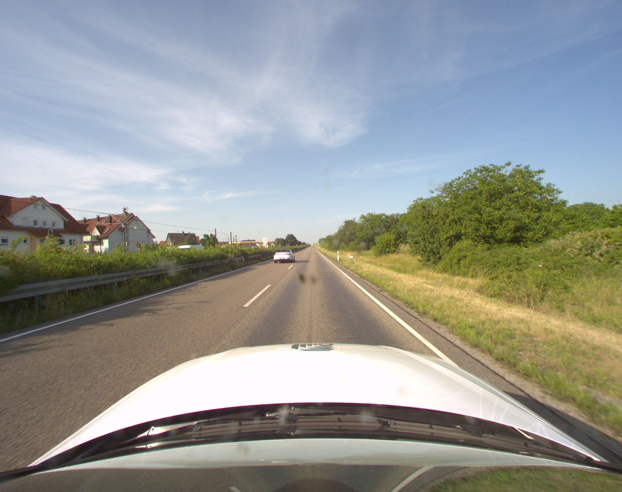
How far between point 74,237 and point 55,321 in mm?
52749

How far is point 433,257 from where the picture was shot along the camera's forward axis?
21.2 metres

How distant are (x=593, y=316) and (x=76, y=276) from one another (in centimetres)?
1393

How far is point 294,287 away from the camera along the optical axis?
986 cm

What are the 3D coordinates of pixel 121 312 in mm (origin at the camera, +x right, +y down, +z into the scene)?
(-4655, 1624, 6290)

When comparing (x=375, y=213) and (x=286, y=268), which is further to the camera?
(x=375, y=213)

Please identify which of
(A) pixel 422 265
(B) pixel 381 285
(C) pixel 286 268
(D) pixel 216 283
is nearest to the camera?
(B) pixel 381 285

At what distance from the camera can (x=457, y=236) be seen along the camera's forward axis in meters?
21.1

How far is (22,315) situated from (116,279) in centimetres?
268

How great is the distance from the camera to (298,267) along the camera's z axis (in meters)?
20.2

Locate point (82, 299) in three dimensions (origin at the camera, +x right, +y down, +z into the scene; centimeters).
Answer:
(-614, 142, 684)

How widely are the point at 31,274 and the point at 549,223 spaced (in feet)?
112

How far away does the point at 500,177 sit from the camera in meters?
26.5

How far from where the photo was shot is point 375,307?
21.0ft

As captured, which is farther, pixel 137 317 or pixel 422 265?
pixel 422 265

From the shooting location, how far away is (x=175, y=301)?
770 centimetres

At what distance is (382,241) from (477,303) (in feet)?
116

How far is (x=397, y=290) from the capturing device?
8.47 meters

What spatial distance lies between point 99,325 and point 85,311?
1887mm

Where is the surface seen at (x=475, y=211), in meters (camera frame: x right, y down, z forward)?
(17.49, -3.61, 27.54)

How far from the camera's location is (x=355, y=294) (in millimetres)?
8155

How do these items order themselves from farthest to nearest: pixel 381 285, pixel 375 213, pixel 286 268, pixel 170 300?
pixel 375 213, pixel 286 268, pixel 381 285, pixel 170 300
